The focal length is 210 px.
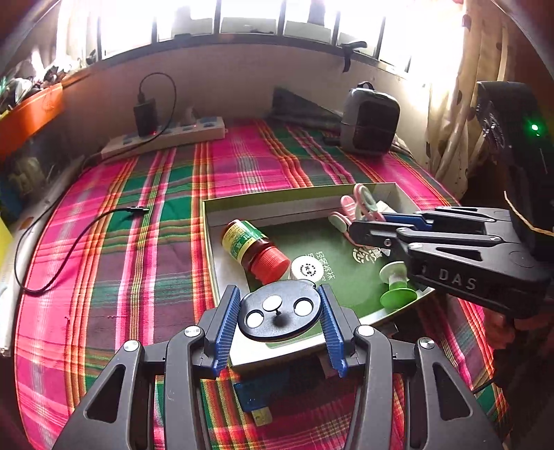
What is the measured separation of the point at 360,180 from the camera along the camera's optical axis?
12.22 inches

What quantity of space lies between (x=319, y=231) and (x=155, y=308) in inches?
6.92

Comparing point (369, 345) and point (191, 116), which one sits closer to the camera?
point (369, 345)

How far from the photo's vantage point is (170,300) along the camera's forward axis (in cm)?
15.6

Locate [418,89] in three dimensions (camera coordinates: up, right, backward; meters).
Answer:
(0.475, 0.462, -0.457)

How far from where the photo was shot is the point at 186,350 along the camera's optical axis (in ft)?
0.211

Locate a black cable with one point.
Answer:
(70, 249)

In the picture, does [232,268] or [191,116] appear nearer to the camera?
[232,268]

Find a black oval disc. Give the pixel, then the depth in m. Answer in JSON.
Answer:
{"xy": [280, 313], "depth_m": 0.103}

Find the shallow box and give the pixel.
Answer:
(207, 221)

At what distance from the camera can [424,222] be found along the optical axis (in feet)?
0.429

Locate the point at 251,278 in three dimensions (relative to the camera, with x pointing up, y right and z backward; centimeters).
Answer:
(-3.6, -2.1, -17.7)

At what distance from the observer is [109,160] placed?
29.8cm

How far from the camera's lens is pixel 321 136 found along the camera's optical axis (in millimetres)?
419

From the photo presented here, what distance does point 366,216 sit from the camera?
15.4cm

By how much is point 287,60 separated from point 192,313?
51.1cm

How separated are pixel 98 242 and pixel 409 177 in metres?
0.513

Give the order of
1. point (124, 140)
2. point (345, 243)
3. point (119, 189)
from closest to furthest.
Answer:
point (345, 243) < point (119, 189) < point (124, 140)

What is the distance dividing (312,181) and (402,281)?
0.601 feet

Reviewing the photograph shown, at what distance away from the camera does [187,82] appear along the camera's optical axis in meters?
0.342
